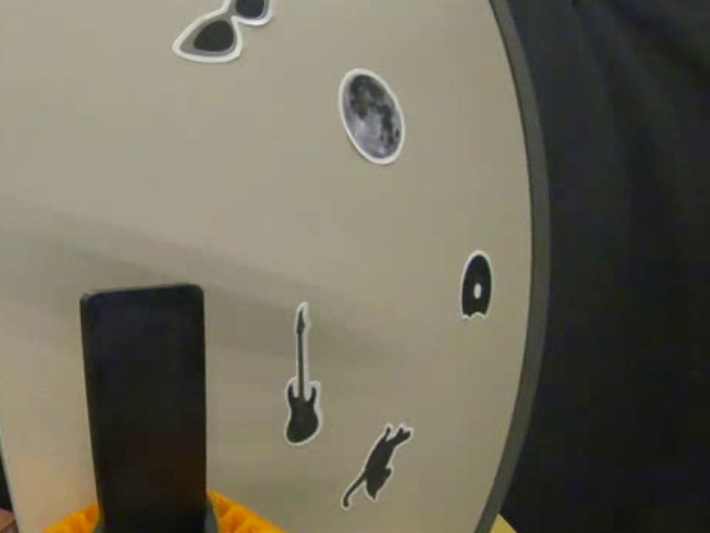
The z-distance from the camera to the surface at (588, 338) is 96 cm.
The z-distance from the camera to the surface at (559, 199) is 97 cm.
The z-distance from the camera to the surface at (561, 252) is 97 cm.
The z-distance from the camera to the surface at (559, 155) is 97 cm.
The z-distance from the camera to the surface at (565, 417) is 96 cm.
